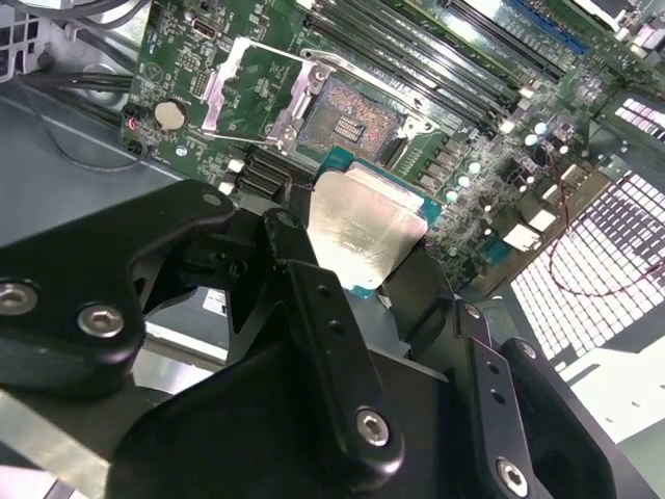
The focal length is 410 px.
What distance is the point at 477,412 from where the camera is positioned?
0.077 m

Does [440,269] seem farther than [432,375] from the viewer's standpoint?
Yes

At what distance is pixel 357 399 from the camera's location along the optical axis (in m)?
0.064

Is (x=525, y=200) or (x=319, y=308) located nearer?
(x=319, y=308)

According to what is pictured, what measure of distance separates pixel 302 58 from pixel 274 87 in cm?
2.7

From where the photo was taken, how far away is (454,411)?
8.4cm

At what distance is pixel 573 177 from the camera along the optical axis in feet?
0.952

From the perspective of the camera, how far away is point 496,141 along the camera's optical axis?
28.2 centimetres

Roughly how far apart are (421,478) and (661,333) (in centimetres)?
19.5

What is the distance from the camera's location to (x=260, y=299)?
0.097 m

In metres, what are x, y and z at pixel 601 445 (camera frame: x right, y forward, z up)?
(0.057, 0.086, -0.042)

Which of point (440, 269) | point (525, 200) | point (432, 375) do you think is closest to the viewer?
point (432, 375)

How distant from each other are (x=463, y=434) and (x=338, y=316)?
0.031m

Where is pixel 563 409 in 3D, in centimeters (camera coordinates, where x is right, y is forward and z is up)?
(5.4, 9.4, -3.7)

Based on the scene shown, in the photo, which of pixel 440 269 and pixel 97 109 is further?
pixel 97 109

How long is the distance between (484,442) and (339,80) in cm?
24.3

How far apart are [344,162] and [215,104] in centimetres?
13.7

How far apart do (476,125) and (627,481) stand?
245 millimetres

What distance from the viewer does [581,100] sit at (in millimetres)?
274

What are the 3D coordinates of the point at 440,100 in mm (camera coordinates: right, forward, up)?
(73, 276, 99)

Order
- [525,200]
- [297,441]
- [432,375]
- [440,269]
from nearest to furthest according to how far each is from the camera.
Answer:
[297,441] < [432,375] < [440,269] < [525,200]

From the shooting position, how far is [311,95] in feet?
0.888

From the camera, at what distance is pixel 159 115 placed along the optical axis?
0.281m
